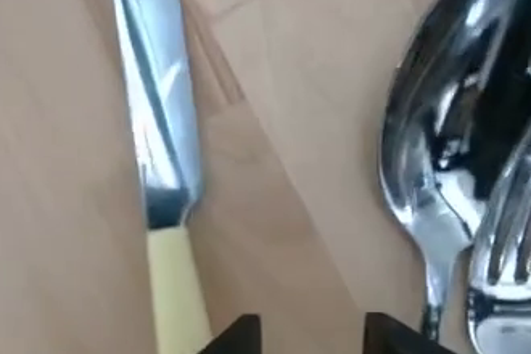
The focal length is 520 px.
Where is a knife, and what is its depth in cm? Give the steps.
Pixel: (155, 61)
Edges: (138, 166), (200, 158)
Span in pixels = √((200 − 138)² + (166 − 158)²) = 63 px
Real span ≈ 1.5 cm
Distance = focal length × real span ÷ span in pixels = 520 × 1.5 ÷ 63 = 12.4 cm
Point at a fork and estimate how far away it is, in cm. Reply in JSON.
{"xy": [523, 256], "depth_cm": 12.5}
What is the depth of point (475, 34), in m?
0.12
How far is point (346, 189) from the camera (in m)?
0.13
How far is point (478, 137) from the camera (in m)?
0.12
